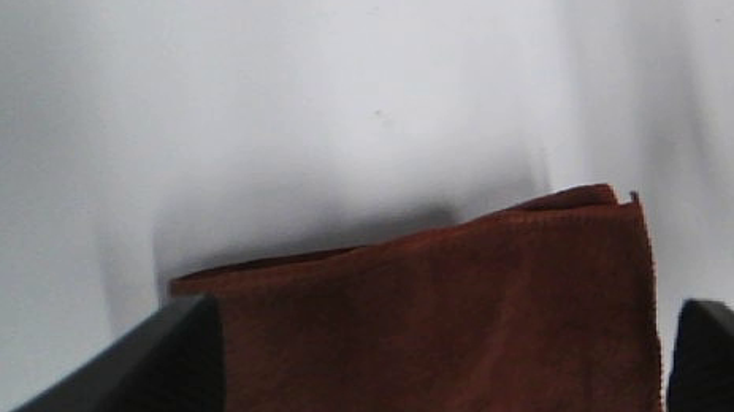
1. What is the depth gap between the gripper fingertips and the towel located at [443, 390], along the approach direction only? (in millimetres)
112
